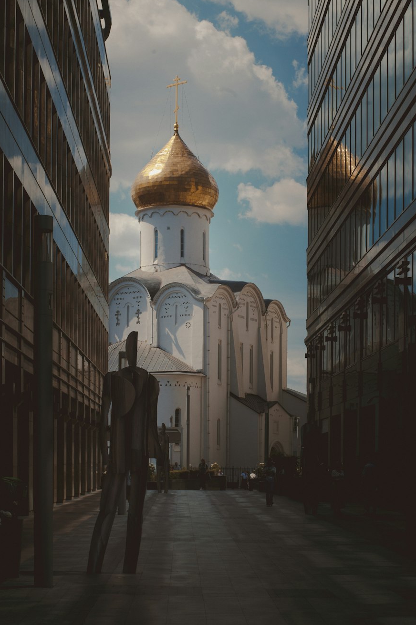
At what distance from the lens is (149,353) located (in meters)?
79.4

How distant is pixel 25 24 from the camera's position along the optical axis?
2234cm

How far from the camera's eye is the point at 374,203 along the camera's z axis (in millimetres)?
31731

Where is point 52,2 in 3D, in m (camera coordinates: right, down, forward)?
(-4.24, -8.48, 27.24)

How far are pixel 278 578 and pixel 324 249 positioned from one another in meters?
32.0

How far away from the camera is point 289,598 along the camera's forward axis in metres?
10.6

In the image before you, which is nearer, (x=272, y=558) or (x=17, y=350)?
(x=272, y=558)

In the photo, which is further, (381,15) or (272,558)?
(381,15)

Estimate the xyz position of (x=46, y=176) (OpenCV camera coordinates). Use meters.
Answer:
(-4.25, -3.57, 26.18)

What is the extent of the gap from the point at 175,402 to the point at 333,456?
35.6m

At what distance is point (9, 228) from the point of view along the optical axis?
803 inches

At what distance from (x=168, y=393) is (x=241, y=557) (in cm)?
6123

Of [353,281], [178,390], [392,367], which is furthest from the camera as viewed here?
[178,390]

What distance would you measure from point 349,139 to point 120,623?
29530 millimetres

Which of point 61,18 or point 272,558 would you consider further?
point 61,18

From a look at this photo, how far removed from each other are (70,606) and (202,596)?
1.54m

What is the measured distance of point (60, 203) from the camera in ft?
96.1

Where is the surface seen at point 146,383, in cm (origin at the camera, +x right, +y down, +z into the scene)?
(-79, 91, 1287)

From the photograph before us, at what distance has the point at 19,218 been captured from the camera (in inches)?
860

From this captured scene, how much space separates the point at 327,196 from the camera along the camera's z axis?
42654mm

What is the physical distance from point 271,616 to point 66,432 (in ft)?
80.4

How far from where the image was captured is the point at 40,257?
12.1m

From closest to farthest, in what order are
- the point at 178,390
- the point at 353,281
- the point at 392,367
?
the point at 392,367 → the point at 353,281 → the point at 178,390
